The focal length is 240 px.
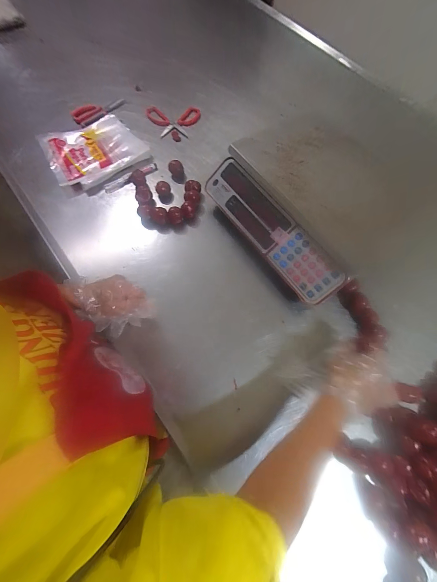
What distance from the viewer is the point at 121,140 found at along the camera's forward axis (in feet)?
2.041

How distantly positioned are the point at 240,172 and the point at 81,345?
439mm

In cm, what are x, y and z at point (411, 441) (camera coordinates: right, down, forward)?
(29.8, 23.3, 37.8)

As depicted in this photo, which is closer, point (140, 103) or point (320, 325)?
point (320, 325)

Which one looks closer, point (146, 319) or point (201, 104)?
point (146, 319)

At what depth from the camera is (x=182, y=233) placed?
0.554m

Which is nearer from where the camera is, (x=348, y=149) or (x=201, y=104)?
(x=348, y=149)

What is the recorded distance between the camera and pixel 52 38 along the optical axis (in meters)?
0.777

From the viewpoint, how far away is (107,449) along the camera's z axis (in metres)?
0.207

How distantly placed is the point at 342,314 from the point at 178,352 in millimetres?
338

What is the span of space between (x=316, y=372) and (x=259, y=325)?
0.139 metres

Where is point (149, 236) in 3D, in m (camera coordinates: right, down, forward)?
(-0.156, -0.122, 0.549)

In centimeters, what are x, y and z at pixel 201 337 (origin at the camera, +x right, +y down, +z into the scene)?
(-3.3, 9.1, 47.8)

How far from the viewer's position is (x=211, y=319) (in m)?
0.494

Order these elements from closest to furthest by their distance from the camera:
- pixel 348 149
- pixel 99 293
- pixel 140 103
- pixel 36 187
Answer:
pixel 99 293, pixel 348 149, pixel 36 187, pixel 140 103

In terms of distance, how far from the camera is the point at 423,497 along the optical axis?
35.8cm

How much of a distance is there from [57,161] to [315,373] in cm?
72.0

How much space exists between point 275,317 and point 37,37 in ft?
3.736

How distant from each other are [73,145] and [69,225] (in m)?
0.211

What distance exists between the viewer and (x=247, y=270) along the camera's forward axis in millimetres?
538

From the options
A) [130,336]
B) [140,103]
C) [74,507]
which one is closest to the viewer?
[74,507]

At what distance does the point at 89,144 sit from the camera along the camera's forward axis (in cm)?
61.3

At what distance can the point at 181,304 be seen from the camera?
1.643 ft
